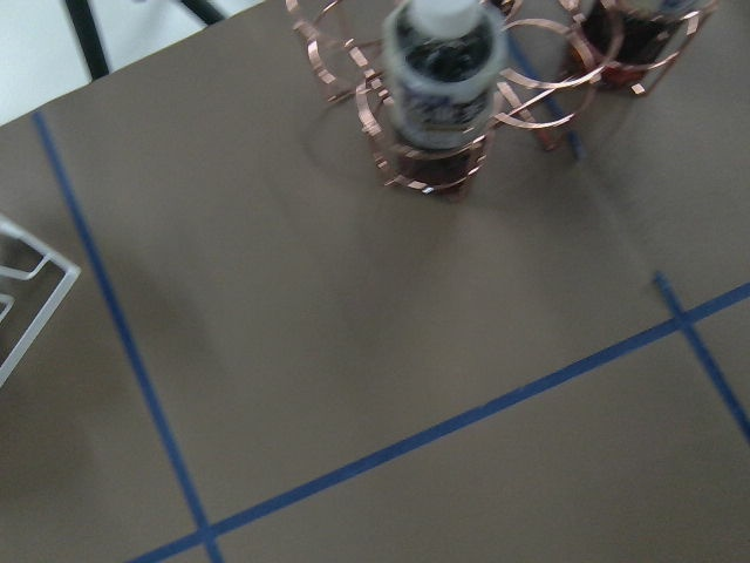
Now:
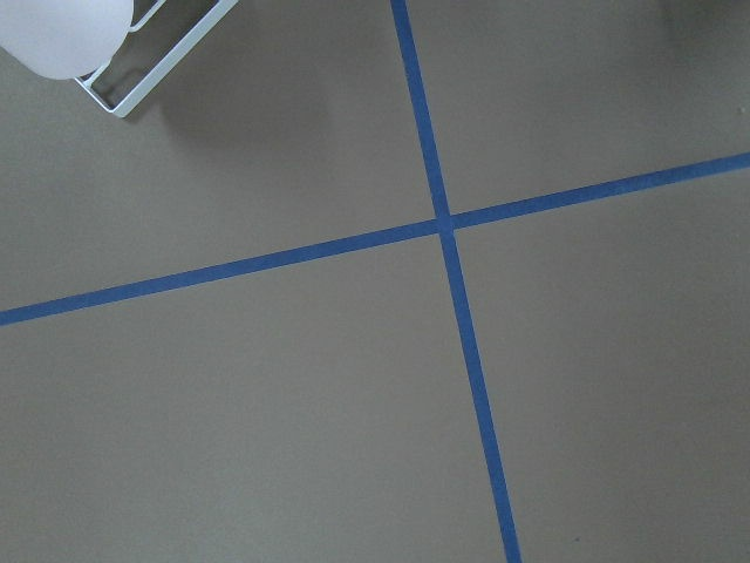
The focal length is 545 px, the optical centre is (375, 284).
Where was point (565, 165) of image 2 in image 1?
[298, 462]
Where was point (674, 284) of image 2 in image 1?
[411, 550]
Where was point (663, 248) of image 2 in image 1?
[395, 519]
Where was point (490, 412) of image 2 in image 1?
out of view
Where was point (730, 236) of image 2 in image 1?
[449, 497]
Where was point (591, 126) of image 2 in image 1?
[313, 423]
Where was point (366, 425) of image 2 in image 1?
out of view
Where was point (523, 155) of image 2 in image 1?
[261, 460]
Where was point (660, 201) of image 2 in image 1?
[383, 477]
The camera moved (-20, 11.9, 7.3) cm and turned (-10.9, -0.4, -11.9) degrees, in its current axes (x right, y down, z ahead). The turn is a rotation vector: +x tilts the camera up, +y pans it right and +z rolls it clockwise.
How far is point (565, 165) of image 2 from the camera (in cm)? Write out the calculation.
In image 1: (298, 462)
Lens distortion: small
Corrected for the turn = (298, 462) rotated by (10.9, 0.4, 11.9) degrees = (282, 335)
Parallax in x = 282 − 565 = -283 px
Pixels from centre = 282 − 375 = -93 px
Depth = (focal length × move right − pixels from centre × move ahead) / parallax = (545 × (-20) − (-93) × 7.3) / (-283) = (-10900 − (-678.9)) / (-283) = -10221.1 / (-283) = 36.1 cm
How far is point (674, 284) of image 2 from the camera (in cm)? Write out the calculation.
In image 1: (411, 550)
Lens distortion: small
Corrected for the turn = (411, 550) rotated by (10.9, 0.4, 11.9) degrees = (371, 434)
Parallax in x = 371 − 674 = -303 px
Pixels from centre = 371 − 375 = -4 px
Depth = (focal length × move right − pixels from centre × move ahead) / parallax = (545 × (-20) − (-4) × 7.3) / (-303) = (-10900 − (-29.2)) / (-303) = -10870.8 / (-303) = 35.9 cm
